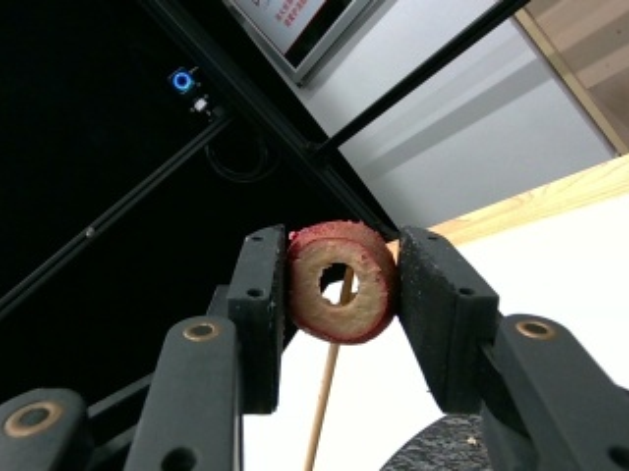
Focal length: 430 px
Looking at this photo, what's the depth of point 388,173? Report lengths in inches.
69.3 in or so.
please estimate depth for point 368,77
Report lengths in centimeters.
Looks like 153.7 cm.
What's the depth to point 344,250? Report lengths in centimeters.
8.4 cm from the camera.
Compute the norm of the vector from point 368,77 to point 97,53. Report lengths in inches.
36.5 in or so.
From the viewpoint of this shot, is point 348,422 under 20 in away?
Yes
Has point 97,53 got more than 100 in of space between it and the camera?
No
